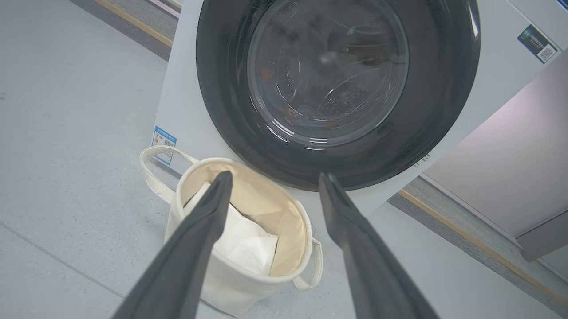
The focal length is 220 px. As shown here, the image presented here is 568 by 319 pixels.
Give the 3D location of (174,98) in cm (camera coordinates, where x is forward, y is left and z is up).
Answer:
(52.2, 26.4, 13.6)

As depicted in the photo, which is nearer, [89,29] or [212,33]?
[212,33]

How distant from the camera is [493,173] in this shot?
4.515 feet

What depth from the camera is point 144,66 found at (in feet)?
3.404

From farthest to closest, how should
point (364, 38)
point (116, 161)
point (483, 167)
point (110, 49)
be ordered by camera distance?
point (483, 167), point (110, 49), point (116, 161), point (364, 38)

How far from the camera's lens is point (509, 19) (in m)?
0.302

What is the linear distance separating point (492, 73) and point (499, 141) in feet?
4.397

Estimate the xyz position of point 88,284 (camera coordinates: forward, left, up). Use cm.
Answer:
(39.8, 37.3, -25.0)

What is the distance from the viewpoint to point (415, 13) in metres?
0.317

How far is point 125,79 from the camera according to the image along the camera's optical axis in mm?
900

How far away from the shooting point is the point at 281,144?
0.485m

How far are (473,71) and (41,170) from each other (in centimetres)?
90.7

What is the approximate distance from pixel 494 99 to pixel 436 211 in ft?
3.577

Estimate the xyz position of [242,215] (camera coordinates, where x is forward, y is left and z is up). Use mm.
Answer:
(605, 112, -172)

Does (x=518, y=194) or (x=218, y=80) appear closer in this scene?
(x=218, y=80)

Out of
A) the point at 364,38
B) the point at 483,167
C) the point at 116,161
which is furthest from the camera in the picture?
the point at 483,167

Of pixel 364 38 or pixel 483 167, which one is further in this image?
pixel 483 167

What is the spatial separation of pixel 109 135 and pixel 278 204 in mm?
574

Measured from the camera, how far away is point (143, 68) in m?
1.029

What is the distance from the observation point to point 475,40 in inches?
11.85

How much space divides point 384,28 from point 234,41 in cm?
26.3

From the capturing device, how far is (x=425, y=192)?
50.72 inches

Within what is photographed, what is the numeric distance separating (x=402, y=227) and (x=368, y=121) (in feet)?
2.979
